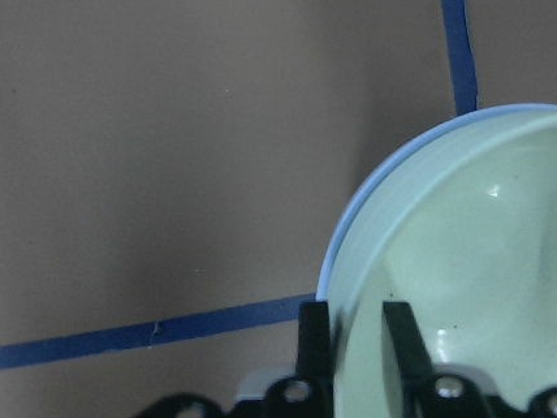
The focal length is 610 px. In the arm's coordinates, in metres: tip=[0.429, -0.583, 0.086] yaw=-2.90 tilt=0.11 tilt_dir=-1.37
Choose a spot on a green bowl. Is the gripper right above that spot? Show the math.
Green bowl: pixel (551, 241)
Where the gripper would land: (357, 339)
Offset right in the picture ≈ 0.075 m
Offset up in the picture ≈ 0.011 m
Picture right, in the arm's axes = (cos(yaw), sin(yaw)) = (cos(-2.90), sin(-2.90)) = (-0.971, -0.239)
Picture up, in the arm's axes = (-sin(yaw), cos(yaw)) = (0.239, -0.971)
Move = offset right × picture right + offset up × picture up = 0.075 × (-0.971, -0.239) + 0.011 × (0.239, -0.971) = (-0.070, -0.029) m
Target = tip + move = (0.429, -0.583) + (-0.070, -0.029) = (0.359, -0.612) m
Length of the move = √((-0.070)² + (-0.029)²) = 0.076 m
Lined up (within 0.02 m)? 0.076 ≥ 0.02, so no
